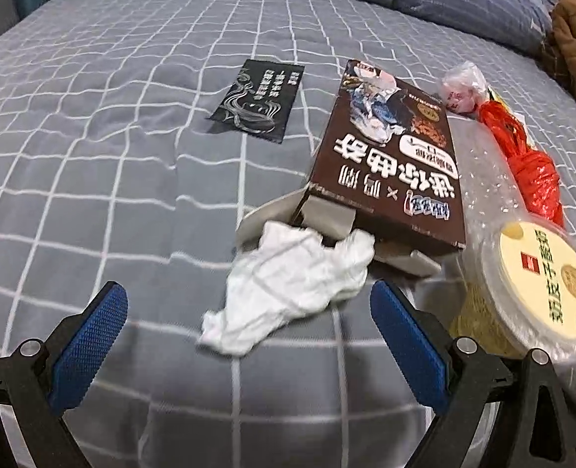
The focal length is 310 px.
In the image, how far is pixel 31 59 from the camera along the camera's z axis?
0.908 ft

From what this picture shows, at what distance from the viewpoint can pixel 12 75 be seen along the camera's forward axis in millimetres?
249

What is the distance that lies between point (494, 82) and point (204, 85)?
0.50 m

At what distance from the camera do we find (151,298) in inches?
5.60

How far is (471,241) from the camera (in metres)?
0.16

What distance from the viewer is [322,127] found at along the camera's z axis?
0.23 meters

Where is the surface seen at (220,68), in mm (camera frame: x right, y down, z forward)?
(-66, -168, 271)

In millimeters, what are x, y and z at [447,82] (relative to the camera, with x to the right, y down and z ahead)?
(183, -158, 274)

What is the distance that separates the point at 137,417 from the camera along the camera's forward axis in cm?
11.1

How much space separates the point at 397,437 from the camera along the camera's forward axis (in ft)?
0.40

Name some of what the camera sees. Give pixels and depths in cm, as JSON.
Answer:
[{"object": "brown opened box", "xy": [394, 155], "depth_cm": 16.1}, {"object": "black flat wrapper", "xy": [258, 100], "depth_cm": 23.6}, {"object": "grey checked bed", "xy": [62, 175], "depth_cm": 17.0}, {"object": "crumpled white tissue", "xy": [290, 284], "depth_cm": 12.9}]

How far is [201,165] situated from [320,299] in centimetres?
11.4

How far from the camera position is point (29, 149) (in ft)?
0.57

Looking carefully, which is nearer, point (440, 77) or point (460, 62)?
point (440, 77)

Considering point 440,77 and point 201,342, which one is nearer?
point 201,342

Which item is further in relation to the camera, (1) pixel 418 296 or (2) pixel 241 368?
(1) pixel 418 296

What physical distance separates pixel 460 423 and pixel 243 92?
263 mm

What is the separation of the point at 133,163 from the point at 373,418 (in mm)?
212
